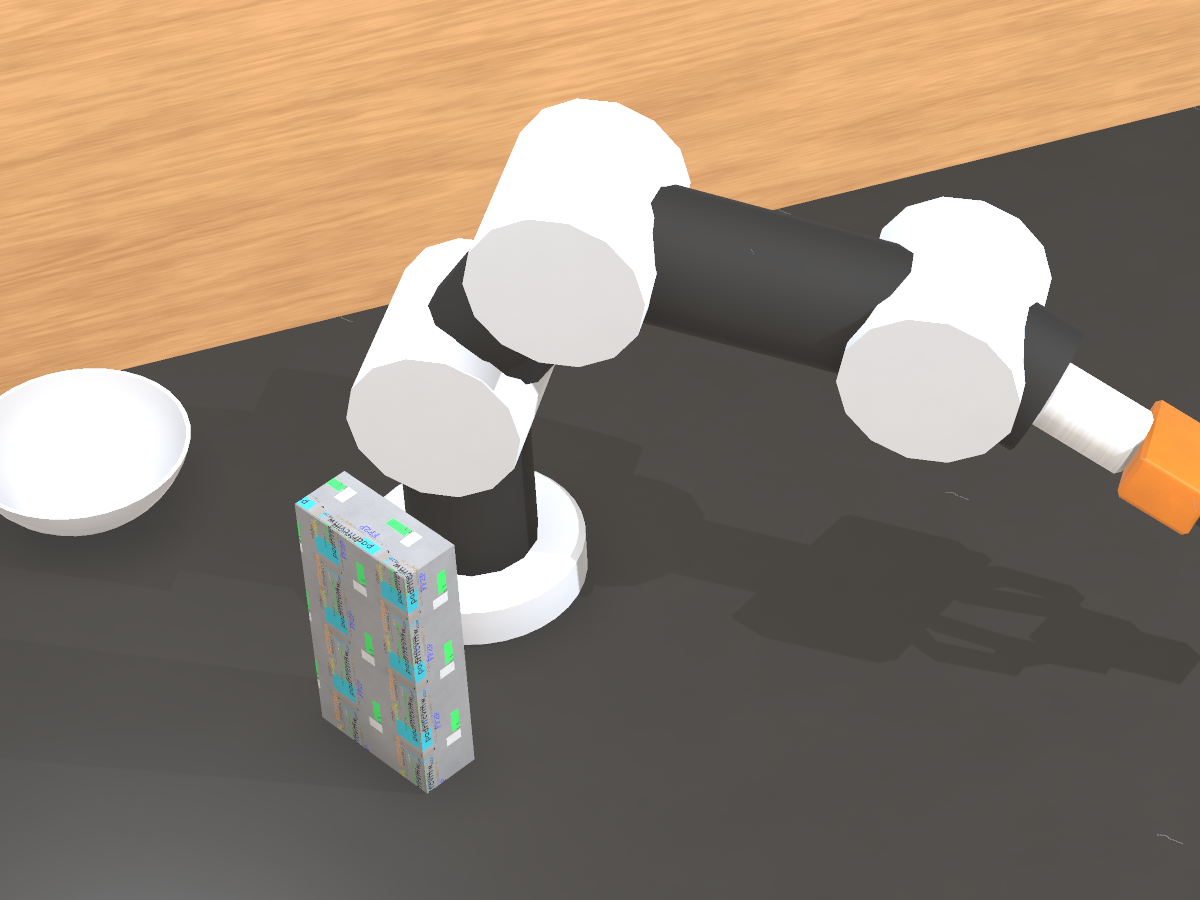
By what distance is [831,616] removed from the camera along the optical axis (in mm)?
2398

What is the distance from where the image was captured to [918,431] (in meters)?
2.245

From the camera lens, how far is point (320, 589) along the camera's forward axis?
2265 mm

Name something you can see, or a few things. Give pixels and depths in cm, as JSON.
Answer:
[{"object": "box", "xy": [386, 630], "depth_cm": 222.9}]

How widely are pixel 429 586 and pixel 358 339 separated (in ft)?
1.482

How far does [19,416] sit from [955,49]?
29.75 inches

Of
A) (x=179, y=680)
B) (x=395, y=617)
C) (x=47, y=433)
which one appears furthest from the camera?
(x=47, y=433)

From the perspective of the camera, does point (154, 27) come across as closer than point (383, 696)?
No

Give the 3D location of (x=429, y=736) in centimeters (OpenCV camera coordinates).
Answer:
(-10.1, 16.9, 227.2)

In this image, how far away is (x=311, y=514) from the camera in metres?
2.225

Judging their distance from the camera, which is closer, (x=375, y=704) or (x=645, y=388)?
(x=375, y=704)

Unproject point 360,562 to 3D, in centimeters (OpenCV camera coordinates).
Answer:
(-13.8, 6.5, 221.0)

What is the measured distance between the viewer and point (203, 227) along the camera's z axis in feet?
8.848

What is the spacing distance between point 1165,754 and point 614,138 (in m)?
0.495

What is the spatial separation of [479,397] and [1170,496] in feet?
1.334

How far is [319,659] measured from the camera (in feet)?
7.587

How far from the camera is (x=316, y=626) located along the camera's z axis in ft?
7.523

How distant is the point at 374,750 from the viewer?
2320 millimetres
